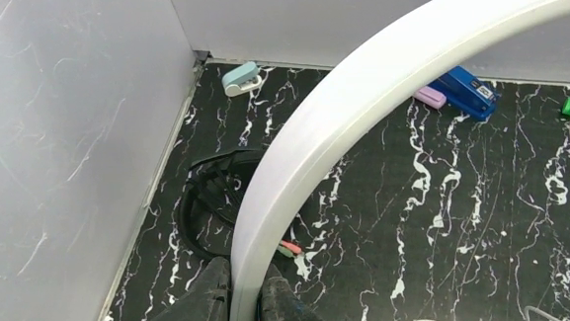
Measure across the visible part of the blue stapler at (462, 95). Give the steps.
Physical size ≈ 4.5 cm
Opposite edges: (456, 105), (475, 78)
Size in the image = √((475 − 456)² + (105 − 78)²) = 33 px
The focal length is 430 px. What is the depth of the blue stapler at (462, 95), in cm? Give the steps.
Depth = focal length × physical size / size in the image = 430 × 4.5 / 33 = 58.6 cm
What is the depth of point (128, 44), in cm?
61.6
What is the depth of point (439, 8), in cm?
9.0
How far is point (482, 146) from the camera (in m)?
0.606
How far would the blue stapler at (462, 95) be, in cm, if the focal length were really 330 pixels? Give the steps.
Depth = focal length × physical size / size in the image = 330 × 4.5 / 33 = 45.0 cm
